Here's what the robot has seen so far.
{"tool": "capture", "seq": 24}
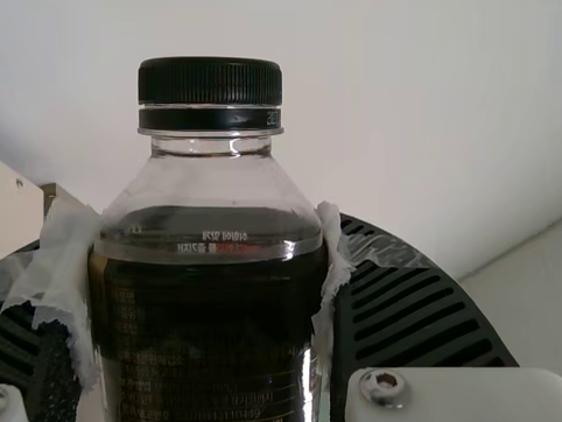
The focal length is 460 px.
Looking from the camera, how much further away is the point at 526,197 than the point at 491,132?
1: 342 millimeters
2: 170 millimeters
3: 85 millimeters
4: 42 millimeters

1: 342 millimeters

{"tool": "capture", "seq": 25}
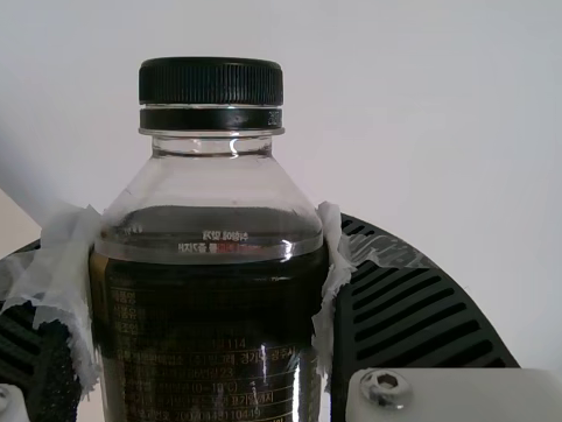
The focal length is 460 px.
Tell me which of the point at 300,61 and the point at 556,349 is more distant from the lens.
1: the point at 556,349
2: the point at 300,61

1: the point at 556,349

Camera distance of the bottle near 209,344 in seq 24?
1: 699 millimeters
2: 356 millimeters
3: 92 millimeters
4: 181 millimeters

3: 92 millimeters

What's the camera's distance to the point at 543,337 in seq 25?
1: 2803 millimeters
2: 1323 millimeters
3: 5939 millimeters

2: 1323 millimeters

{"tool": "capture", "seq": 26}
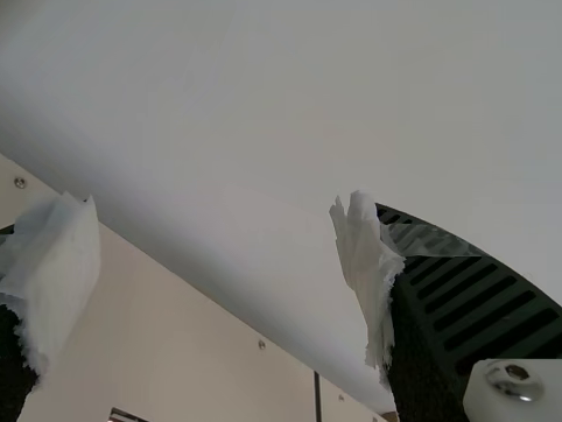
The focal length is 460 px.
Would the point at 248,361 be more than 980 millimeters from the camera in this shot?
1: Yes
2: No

2: No

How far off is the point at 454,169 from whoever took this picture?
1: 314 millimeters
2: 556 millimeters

2: 556 millimeters

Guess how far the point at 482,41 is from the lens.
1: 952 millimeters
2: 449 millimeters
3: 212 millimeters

2: 449 millimeters

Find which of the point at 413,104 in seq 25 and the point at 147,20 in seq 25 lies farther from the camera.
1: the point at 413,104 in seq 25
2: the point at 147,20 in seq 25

1: the point at 413,104 in seq 25

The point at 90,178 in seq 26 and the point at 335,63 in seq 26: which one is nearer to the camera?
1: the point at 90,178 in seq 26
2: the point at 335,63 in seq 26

2: the point at 335,63 in seq 26

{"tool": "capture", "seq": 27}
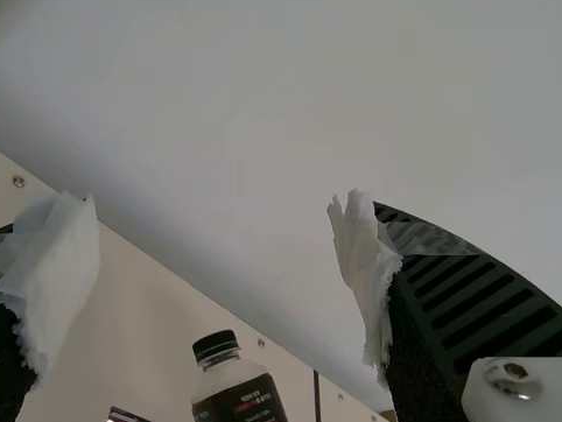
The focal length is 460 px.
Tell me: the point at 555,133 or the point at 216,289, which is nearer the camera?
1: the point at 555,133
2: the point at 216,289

1: the point at 555,133

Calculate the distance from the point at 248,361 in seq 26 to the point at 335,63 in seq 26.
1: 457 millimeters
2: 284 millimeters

1: 457 millimeters

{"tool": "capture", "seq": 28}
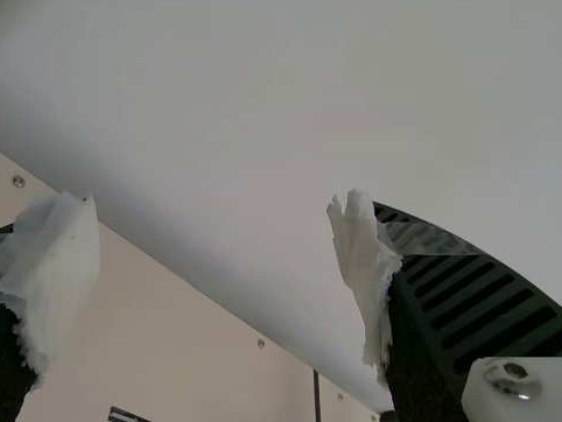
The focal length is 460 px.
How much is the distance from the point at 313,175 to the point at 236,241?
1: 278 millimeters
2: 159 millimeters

2: 159 millimeters

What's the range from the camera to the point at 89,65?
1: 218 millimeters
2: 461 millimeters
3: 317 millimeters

2: 461 millimeters

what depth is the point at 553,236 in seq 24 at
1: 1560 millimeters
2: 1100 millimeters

1: 1560 millimeters

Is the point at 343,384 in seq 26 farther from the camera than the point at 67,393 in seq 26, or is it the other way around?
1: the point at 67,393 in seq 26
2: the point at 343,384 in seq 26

2: the point at 343,384 in seq 26

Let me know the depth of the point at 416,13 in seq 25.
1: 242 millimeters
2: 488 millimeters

2: 488 millimeters

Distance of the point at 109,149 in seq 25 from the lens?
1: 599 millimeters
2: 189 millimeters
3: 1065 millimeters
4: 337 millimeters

1: 599 millimeters

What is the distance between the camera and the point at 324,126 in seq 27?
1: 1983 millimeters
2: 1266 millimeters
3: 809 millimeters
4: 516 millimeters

4: 516 millimeters

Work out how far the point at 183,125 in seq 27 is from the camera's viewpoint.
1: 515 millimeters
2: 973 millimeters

1: 515 millimeters

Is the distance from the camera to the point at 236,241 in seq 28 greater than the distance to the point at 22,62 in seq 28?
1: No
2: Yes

2: Yes

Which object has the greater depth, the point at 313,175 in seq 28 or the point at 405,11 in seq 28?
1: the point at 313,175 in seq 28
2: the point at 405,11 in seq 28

1: the point at 313,175 in seq 28

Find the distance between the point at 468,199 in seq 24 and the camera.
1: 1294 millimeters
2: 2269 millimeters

1: 1294 millimeters

